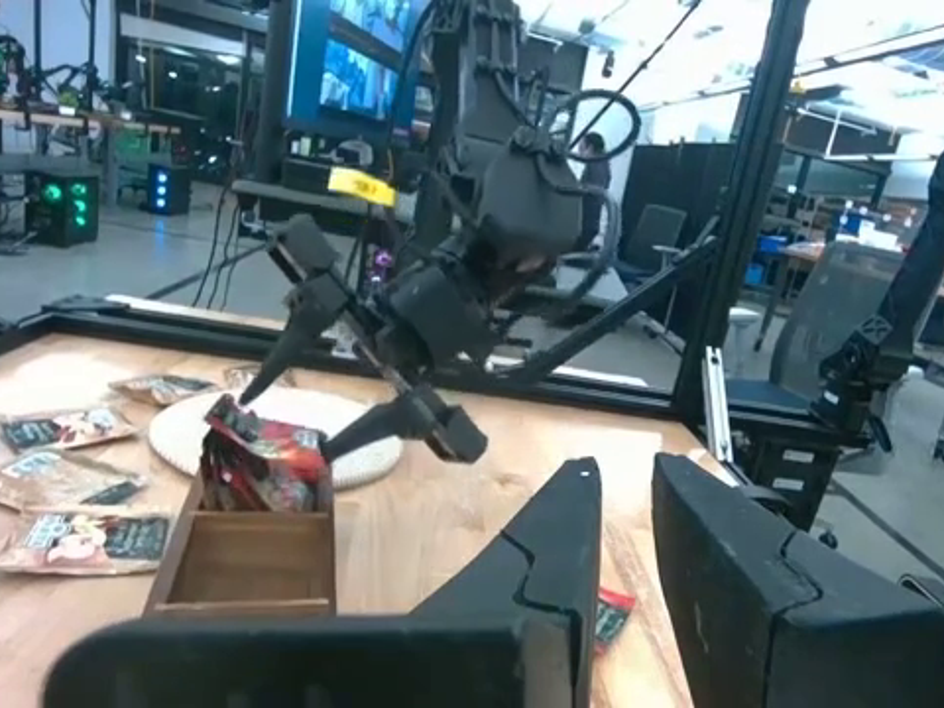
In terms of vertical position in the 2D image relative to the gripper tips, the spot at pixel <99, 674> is further down.
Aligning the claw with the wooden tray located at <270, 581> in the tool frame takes 0.15 meters to the left and 0.15 meters down.
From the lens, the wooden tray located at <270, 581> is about 0.31 meters away.
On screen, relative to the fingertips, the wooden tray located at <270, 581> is lower.
